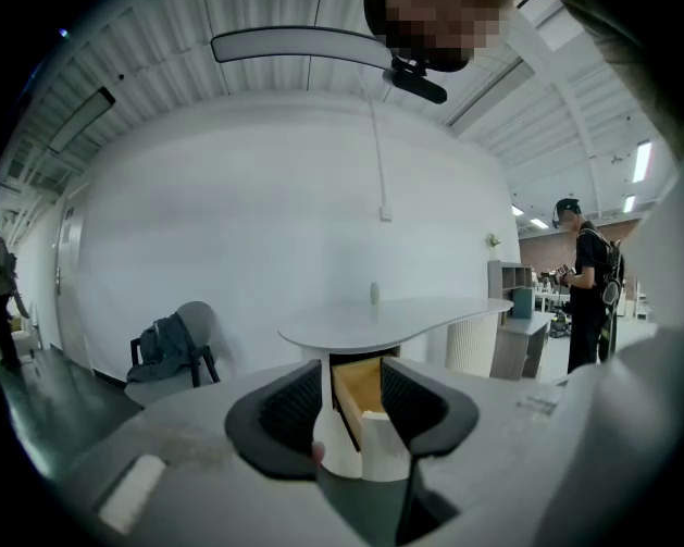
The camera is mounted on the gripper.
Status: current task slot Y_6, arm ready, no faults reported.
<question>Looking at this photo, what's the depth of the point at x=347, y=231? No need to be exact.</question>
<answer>1005 millimetres</answer>
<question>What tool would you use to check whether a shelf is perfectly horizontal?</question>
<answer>A spirit level</answer>
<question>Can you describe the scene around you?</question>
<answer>I'm in a large indoor space with white walls and a corrugated ceiling. In front of my gripper is a white table with a curved top and an open drawer, with a chair holding a dark garment or bag to the left. A person in dark clothes and a cap stands on the right near some shelves.</answer>
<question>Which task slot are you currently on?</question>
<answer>Y_6</answer>
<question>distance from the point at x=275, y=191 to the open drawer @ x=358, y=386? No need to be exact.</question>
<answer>1103 millimetres</answer>
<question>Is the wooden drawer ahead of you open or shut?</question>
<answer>Open</answer>
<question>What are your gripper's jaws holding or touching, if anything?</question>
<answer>I can't tell for certain, but the jaws are apart and lined up around the front of a drawer.</answer>
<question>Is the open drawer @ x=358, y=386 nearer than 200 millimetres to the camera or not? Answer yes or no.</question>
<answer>No</answer>
